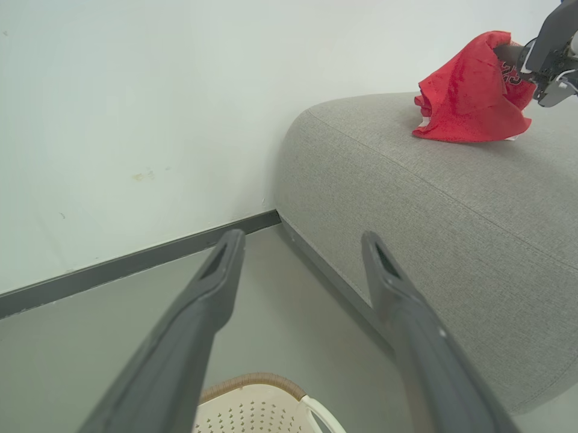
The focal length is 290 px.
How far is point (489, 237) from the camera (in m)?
0.323
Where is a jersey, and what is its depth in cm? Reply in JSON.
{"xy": [468, 90], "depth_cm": 38.4}
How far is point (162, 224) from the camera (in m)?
0.572
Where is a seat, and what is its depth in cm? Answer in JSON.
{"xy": [455, 198], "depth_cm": 35.4}
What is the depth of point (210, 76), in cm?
46.8
